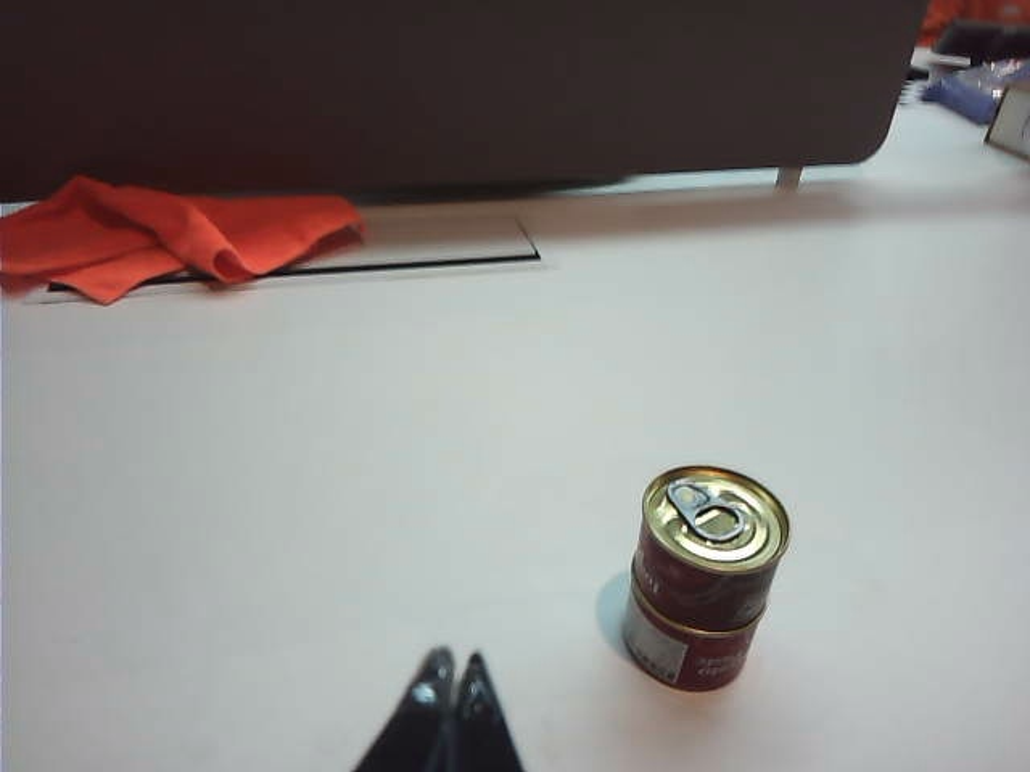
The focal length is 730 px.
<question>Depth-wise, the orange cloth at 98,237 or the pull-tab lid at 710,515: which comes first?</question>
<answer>The pull-tab lid is closer to the camera.</answer>
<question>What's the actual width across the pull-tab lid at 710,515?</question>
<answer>Best guess: 5.1cm.</answer>
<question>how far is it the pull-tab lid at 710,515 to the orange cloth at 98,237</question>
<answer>Somewhere around 54.2cm.</answer>
